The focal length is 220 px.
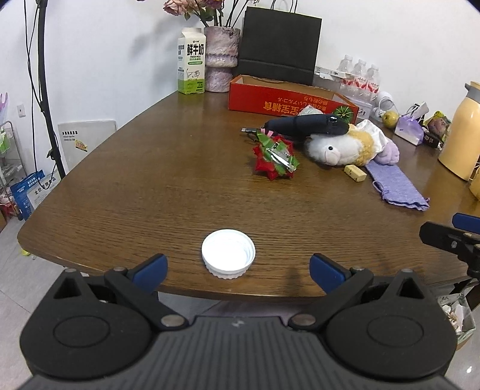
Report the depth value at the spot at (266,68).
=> Somewhere near 0.648 m.
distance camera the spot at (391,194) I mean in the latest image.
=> Maybe 0.277 m.
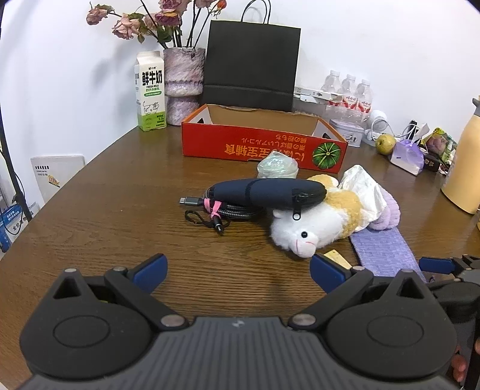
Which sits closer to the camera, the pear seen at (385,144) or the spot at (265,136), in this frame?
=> the spot at (265,136)
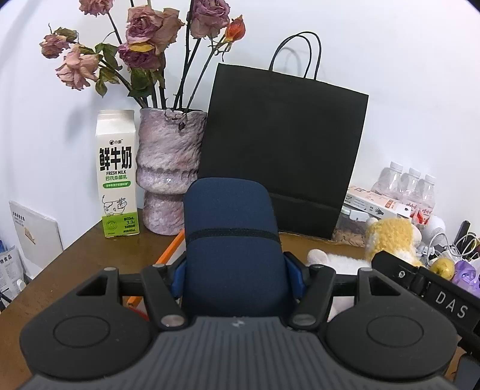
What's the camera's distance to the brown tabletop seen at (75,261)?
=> Approximately 0.294 m.
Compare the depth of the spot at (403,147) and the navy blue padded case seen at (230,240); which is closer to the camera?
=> It looks like the navy blue padded case seen at (230,240) is nearer.
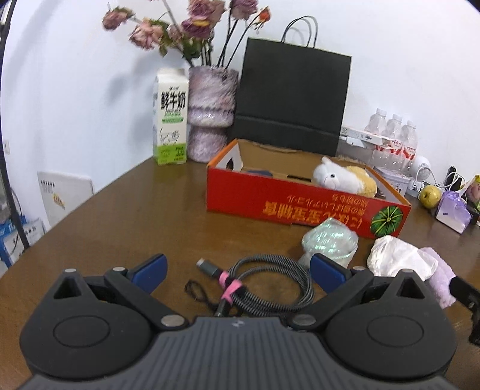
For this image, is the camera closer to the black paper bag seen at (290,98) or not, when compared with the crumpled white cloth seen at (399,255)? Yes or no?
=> No.
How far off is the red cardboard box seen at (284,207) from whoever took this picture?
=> It's 0.315 m away.
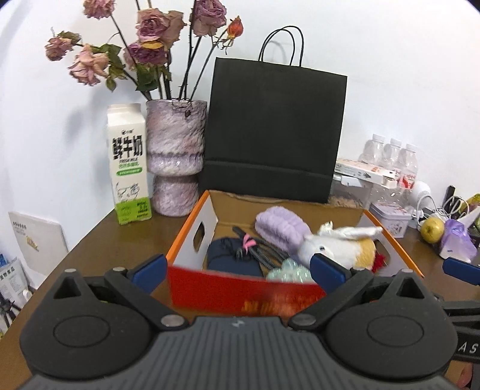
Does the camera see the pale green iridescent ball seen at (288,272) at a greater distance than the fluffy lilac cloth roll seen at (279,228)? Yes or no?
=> No.
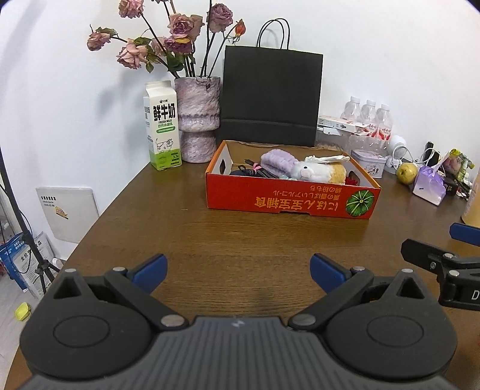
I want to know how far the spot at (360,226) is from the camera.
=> Approximately 0.375 m.
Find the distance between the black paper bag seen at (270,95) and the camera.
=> About 0.523 m from the camera.
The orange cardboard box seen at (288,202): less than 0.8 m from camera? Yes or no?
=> Yes.
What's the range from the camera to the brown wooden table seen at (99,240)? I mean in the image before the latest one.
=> It's about 0.350 m away.
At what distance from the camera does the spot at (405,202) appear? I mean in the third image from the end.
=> Somewhere near 0.293 m.
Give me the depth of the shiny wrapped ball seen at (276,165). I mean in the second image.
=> Somewhere near 0.315 m.
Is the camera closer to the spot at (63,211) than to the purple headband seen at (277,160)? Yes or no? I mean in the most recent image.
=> No.
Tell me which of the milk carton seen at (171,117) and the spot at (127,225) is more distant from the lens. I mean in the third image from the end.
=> Farther: the milk carton seen at (171,117)
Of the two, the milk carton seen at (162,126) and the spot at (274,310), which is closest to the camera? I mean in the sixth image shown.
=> The spot at (274,310) is nearer the lens.
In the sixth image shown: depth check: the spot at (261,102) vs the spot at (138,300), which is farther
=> Farther: the spot at (261,102)
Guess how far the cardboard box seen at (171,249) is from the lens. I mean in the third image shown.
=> It's 0.276 m away.
